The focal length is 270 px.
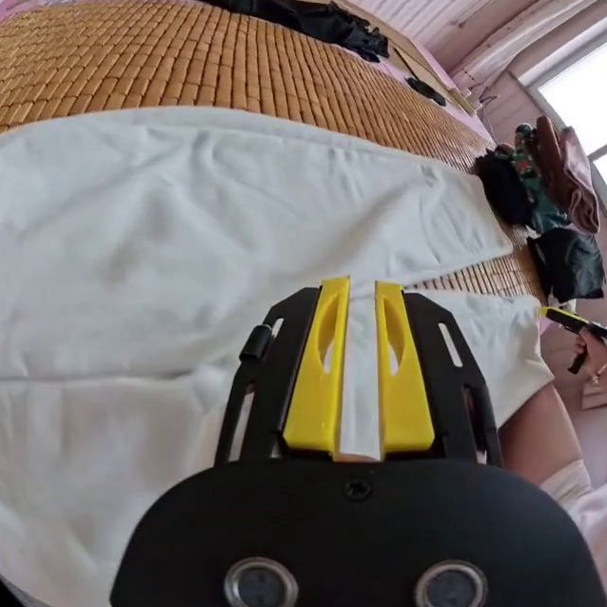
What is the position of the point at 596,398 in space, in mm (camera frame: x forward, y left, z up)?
(962, -1803, -700)

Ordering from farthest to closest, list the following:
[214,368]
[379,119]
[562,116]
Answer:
[562,116] > [379,119] > [214,368]

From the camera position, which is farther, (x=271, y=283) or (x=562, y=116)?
(x=562, y=116)

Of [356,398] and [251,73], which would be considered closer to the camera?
[356,398]

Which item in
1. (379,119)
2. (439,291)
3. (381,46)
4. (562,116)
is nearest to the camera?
(439,291)

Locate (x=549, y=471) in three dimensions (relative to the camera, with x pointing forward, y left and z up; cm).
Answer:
(30.2, -43.0, -34.1)

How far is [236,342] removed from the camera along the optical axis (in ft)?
0.756

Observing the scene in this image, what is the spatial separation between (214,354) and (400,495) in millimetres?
192

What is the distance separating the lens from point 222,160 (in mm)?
287

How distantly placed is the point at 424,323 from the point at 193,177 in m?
0.280

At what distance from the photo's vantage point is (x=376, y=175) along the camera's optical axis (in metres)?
0.410

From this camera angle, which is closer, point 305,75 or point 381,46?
point 305,75

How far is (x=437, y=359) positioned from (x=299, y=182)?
313 millimetres

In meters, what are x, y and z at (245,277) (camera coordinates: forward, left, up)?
(0.252, 0.055, 0.024)

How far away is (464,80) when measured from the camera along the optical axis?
1.443m

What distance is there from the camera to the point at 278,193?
1.019 feet

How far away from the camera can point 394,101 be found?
0.640 metres

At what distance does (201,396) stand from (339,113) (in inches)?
22.39

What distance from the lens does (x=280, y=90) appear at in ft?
1.375

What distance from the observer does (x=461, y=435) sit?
2.23 inches

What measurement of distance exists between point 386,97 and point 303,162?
55.3cm

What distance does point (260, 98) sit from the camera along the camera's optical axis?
39.0 centimetres

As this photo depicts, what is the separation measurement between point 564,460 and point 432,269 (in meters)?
0.477
